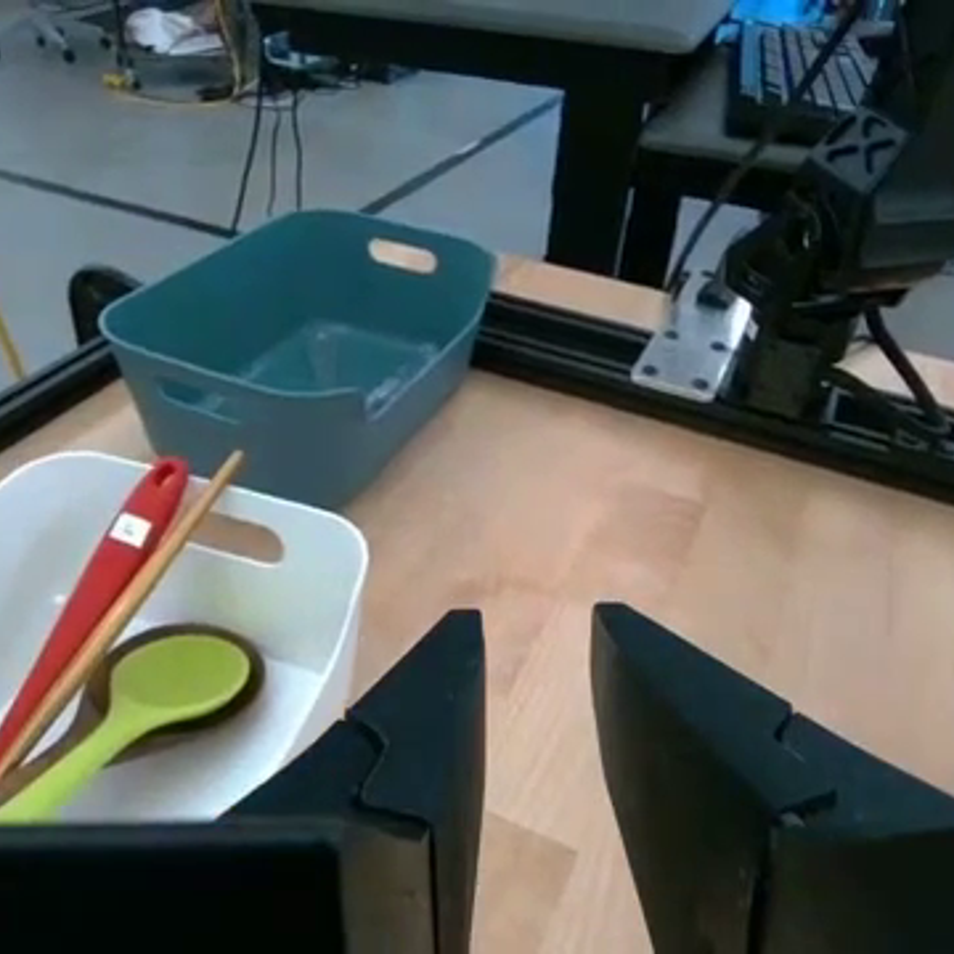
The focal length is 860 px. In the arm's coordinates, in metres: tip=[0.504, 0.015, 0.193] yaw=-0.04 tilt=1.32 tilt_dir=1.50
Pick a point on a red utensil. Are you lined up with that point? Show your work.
Red utensil: pixel (152, 504)
Spot straight below the gripper: below the image
Gap right in the image ~ -0.104 m
Gap up in the image ~ 0.161 m
Image right, in the arm's axes = (cos(yaw), sin(yaw)) = (cos(-0.04), sin(-0.04)) = (0.999, -0.040)
Image up, in the arm's axes = (-sin(yaw), cos(yaw)) = (0.040, 0.999)
Move = gap right * image right + gap up * image up = -0.104 * (0.999, -0.040) + 0.161 * (0.040, 0.999) = (-0.097, 0.165) m
Target = tip + move = (0.504, 0.015) + (-0.097, 0.165) = (0.407, 0.180) m
Length of the move = sqrt((-0.097)**2 + 0.165**2) = 0.191 m
Lined up (within 0.02 m)? 0.191 >= 0.02, so no
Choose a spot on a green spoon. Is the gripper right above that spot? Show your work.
Green spoon: pixel (186, 674)
Spot straight below the gripper: below the image
Gap right in the image ~ -0.091 m
Gap up in the image ~ 0.136 m
Image right, in the arm's axes = (cos(yaw), sin(yaw)) = (cos(-0.04), sin(-0.04)) = (0.999, -0.040)
Image up, in the arm's axes = (-sin(yaw), cos(yaw)) = (0.040, 0.999)
Move = gap right * image right + gap up * image up = -0.091 * (0.999, -0.040) + 0.136 * (0.040, 0.999) = (-0.085, 0.140) m
Target = tip + move = (0.504, 0.015) + (-0.085, 0.140) = (0.419, 0.155) m
Length of the move = sqrt((-0.085)**2 + 0.140**2) = 0.164 m
Lined up (within 0.02 m)? 0.164 >= 0.02, so no
